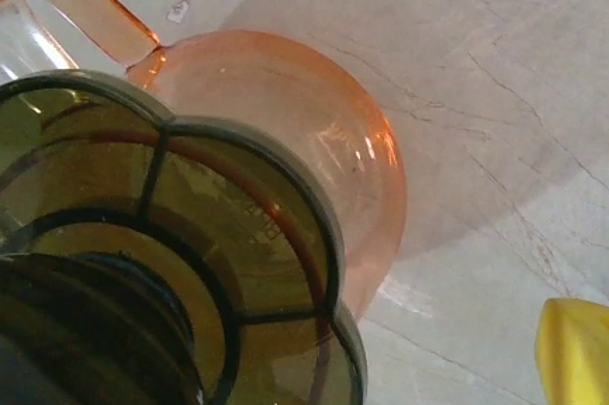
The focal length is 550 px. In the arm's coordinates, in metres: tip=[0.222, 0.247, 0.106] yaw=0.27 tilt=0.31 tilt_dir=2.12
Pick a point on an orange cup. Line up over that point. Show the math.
Orange cup: at (291, 121)
Where the gripper would land: (337, 322)
Error right in the picture ≈ -0.022 m
Error up in the picture ≈ 0.022 m
Picture right, in the arm's axes = (cos(yaw), sin(yaw)) = (cos(0.27), sin(0.27)) = (0.964, 0.267)
Picture up, in the arm's axes = (-sin(yaw), cos(yaw)) = (-0.267, 0.964)
Move = error right × picture right + error up × picture up = -0.022 × (0.964, 0.267) + 0.022 × (-0.267, 0.964) = (-0.027, 0.015) m
Target = tip + move = (0.222, 0.247) + (-0.027, 0.015) = (0.195, 0.262) m
Length of the move = √((-0.027)² + 0.015²) = 0.031 m
Lined up already (within 0.02 m)? 0.031 ≥ 0.02, so no
